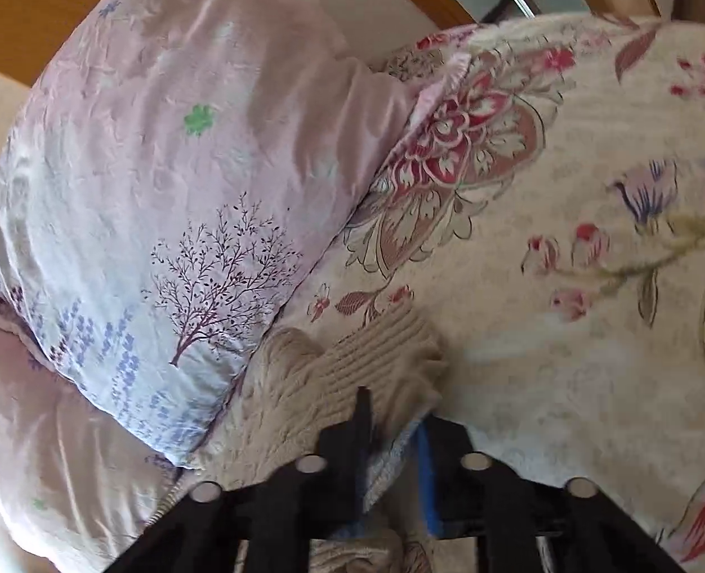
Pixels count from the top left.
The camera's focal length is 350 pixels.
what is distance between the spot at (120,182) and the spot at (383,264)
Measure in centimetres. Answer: approximately 19.9 cm
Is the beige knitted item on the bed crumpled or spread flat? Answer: Crumpled
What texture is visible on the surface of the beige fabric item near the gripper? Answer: The beige fabric item has a ribbed, knitted texture.
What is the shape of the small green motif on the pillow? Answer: The small green motif is shaped like a clover.
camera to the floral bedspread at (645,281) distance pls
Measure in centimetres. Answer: approximately 8.3 cm
